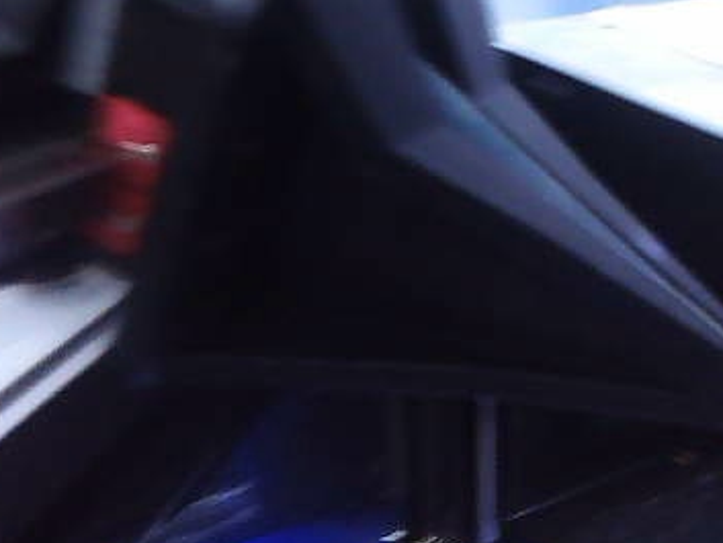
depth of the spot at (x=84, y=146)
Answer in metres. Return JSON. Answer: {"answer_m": 0.120}
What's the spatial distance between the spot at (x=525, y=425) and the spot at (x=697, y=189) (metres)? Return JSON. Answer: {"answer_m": 0.190}
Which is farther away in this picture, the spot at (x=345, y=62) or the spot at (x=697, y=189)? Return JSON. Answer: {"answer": "spot at (x=697, y=189)"}
